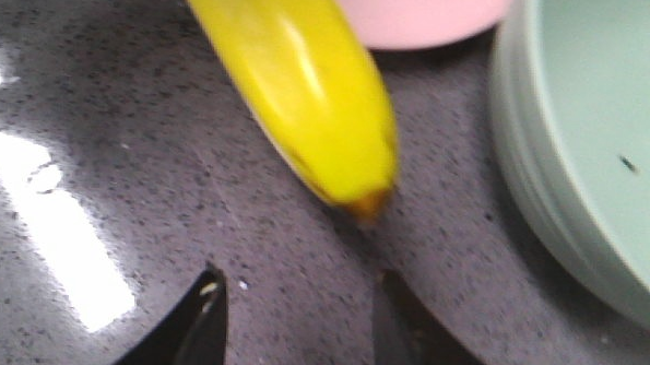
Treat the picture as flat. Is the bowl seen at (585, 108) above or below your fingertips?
above

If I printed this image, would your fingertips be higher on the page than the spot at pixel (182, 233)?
no

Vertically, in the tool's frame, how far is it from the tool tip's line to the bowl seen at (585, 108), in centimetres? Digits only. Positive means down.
-0.2

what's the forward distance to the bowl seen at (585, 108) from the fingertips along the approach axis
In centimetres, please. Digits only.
15.6

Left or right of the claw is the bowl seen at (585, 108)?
right

